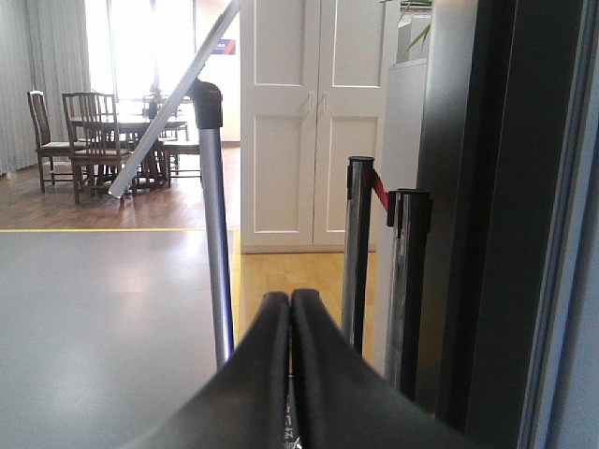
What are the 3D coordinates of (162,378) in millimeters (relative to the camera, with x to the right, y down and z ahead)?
(-440, 611, 1639)

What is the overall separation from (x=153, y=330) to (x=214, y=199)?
1.59 meters

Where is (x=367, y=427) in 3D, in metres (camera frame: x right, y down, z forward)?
(0.011, 0.030, 0.062)

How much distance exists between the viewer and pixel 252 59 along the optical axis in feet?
7.37

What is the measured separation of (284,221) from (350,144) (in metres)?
0.54

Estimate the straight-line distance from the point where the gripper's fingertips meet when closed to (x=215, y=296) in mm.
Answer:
478

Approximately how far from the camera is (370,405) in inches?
2.68

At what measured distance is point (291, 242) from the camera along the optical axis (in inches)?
98.14

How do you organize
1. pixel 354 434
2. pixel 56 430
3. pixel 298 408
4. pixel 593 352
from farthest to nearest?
pixel 56 430 > pixel 593 352 > pixel 298 408 > pixel 354 434

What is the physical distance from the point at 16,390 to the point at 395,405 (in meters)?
1.85

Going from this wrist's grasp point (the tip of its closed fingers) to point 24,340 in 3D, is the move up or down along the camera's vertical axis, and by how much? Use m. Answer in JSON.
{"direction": "down", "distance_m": 0.516}

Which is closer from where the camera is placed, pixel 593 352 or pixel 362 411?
pixel 362 411

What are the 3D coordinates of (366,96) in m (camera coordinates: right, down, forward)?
(0.403, -0.554, 2.357)

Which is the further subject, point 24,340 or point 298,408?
point 24,340

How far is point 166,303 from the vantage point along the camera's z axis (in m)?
2.18

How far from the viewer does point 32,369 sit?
168.2 cm

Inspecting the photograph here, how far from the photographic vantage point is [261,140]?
7.687ft

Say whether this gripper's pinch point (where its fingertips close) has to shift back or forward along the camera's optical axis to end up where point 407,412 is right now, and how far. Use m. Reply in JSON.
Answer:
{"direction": "back", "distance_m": 0.055}

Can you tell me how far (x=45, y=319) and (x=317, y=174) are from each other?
56.68 inches

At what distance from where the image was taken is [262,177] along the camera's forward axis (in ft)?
7.85

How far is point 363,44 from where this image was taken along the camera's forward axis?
2292 mm

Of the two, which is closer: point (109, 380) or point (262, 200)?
point (109, 380)

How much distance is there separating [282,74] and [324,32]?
0.28 m

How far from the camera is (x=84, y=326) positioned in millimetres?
1978

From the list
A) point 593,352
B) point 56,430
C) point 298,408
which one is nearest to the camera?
point 298,408

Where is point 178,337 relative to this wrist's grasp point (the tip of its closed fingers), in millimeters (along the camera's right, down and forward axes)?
(-447, 511, 1781)

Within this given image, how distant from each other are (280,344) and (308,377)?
0.42 inches
